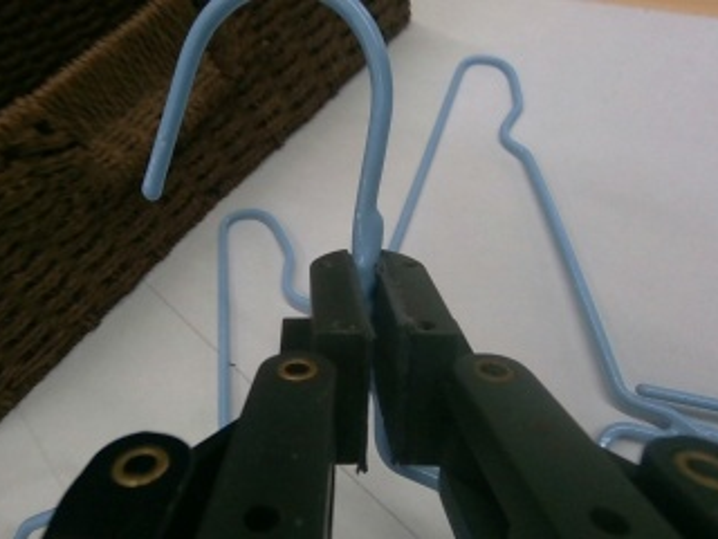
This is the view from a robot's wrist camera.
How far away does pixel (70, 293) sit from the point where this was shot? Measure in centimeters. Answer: 23.7 centimeters
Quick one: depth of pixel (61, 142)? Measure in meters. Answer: 0.197 meters
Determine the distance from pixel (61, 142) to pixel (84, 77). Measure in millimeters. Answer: 29 millimeters
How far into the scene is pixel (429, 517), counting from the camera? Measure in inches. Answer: 6.9 inches
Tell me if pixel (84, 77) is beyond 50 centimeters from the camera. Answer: no
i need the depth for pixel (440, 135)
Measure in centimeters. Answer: 27.4 centimeters
